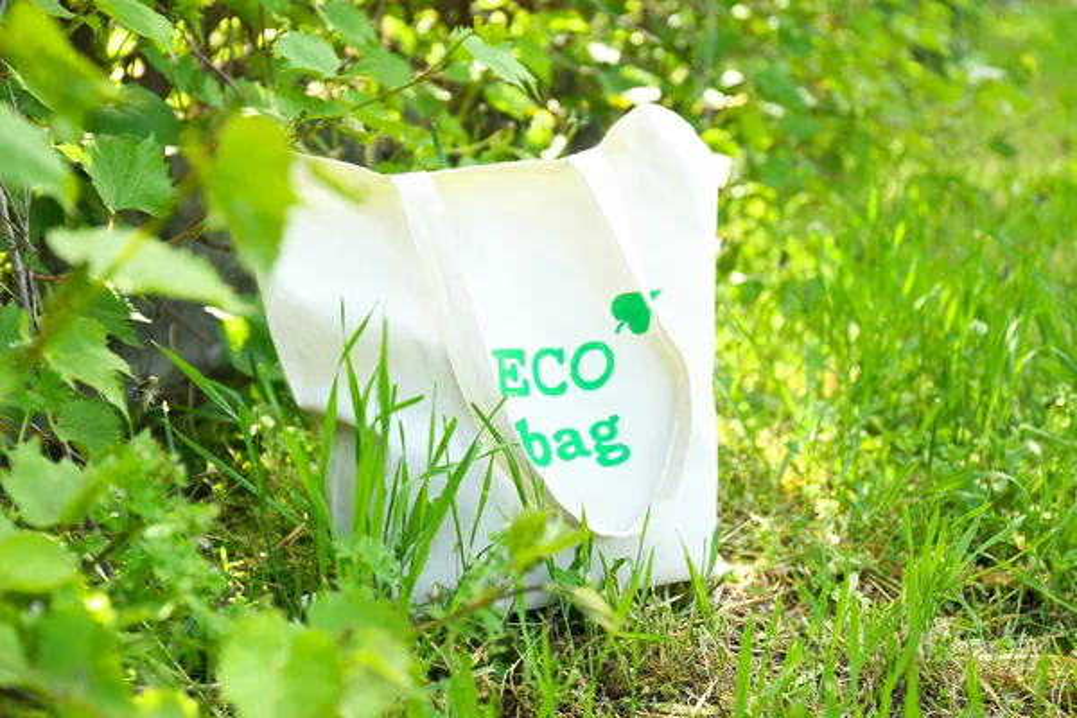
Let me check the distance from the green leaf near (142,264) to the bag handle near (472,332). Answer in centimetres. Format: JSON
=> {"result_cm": 44.3}
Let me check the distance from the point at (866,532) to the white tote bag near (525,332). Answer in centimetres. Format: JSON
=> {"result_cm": 38.4}
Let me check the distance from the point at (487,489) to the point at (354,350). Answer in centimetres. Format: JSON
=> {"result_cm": 15.0}
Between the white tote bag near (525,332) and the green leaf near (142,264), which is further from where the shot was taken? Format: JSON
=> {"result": "white tote bag"}
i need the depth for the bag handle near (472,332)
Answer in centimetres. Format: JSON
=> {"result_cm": 144.9}
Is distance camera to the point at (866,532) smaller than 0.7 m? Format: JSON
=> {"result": false}
